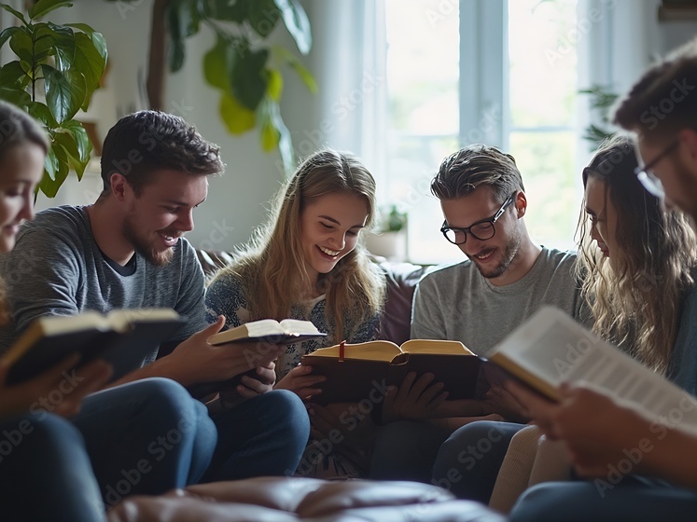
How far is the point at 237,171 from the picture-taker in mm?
3955

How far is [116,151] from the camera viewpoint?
207 centimetres

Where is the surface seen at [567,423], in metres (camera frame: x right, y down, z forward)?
(0.31, 0.23, 1.16)

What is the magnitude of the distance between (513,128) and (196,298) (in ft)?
6.82

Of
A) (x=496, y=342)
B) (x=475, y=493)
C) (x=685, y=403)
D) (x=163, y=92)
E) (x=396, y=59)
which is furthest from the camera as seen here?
(x=396, y=59)

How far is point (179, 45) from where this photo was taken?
2.91 m

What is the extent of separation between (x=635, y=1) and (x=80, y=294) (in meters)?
2.65

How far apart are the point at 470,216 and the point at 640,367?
98 cm

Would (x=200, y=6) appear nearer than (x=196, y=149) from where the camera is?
No

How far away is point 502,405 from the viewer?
2.05 m

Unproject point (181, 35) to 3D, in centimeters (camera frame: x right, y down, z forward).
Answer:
(-58, -78, 293)

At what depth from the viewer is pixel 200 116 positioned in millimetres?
3954

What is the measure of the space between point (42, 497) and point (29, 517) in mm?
38

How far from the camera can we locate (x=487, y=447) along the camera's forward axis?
1.83 meters

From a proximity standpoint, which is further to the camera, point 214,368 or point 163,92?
point 163,92

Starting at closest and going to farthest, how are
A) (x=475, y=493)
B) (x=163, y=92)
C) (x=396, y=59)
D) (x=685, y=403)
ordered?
(x=685, y=403) < (x=475, y=493) < (x=163, y=92) < (x=396, y=59)

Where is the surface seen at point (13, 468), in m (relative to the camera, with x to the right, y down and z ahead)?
(-0.50, 0.31, 1.28)

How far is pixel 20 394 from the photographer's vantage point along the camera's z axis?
132cm

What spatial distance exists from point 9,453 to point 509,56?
3.03 metres

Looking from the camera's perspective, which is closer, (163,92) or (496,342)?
(496,342)

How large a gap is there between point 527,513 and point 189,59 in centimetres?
318

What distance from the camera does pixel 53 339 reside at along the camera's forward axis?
1.21m

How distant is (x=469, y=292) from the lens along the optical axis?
232 centimetres
